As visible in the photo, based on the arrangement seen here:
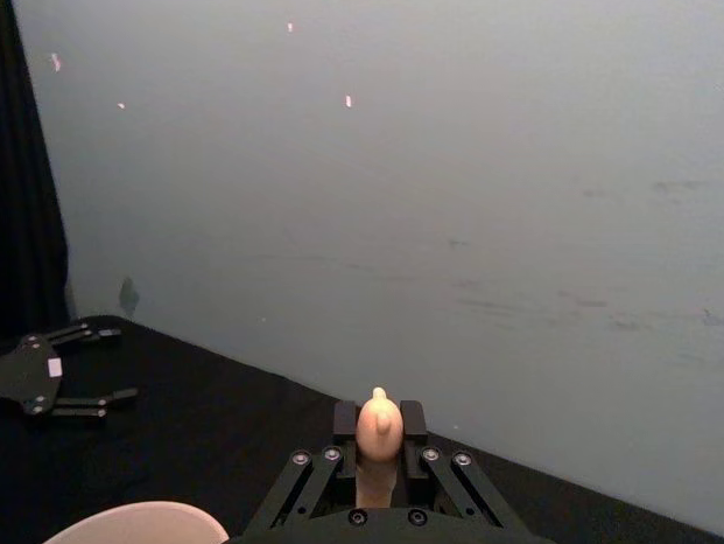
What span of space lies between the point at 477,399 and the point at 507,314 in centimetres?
10.3

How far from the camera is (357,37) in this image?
469 mm

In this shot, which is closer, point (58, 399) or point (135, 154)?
point (58, 399)

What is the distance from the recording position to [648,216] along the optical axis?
0.366 meters

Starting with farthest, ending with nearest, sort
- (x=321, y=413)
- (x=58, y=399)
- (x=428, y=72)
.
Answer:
1. (x=321, y=413)
2. (x=428, y=72)
3. (x=58, y=399)

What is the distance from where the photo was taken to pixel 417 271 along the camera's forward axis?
1.612ft

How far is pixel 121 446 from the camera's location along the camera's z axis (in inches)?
19.26

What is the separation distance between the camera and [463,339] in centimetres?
48.0

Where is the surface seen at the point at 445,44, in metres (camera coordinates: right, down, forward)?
(0.078, -0.210, 0.422)

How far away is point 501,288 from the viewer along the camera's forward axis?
44.6 cm

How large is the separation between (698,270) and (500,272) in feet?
0.508

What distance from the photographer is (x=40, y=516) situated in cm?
40.1

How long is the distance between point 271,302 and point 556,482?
0.394 meters

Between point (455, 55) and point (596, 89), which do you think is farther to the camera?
point (455, 55)

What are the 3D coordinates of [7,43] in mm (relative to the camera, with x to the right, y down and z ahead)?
(-630, -406, 801)

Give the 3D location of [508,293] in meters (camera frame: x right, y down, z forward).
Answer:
(0.141, 0.021, 0.443)

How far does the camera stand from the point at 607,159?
37.3cm

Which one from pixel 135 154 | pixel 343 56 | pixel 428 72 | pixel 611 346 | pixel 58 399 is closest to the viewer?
pixel 58 399

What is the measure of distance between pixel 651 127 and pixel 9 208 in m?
0.989

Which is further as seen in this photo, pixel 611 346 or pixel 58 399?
pixel 611 346

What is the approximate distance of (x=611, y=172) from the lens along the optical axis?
374 mm

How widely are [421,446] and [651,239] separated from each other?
0.321m

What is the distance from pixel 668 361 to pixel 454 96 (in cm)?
29.6
